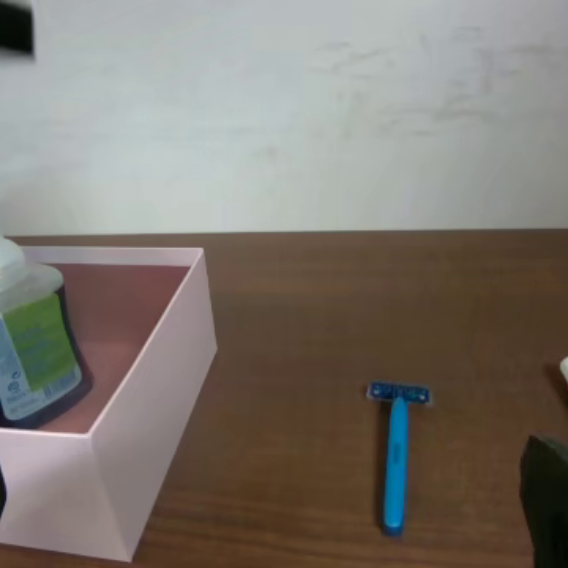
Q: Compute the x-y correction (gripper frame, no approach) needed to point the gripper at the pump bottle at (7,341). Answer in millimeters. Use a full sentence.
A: To center the pump bottle at (7,341) on the tool axis, the gripper moves 157 millimeters left and 100 millimeters down.
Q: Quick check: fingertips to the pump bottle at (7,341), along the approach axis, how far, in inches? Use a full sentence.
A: Counting only the direction the gripper points, the pump bottle at (7,341) is ahead of the jaw tips by 8.3 inches.
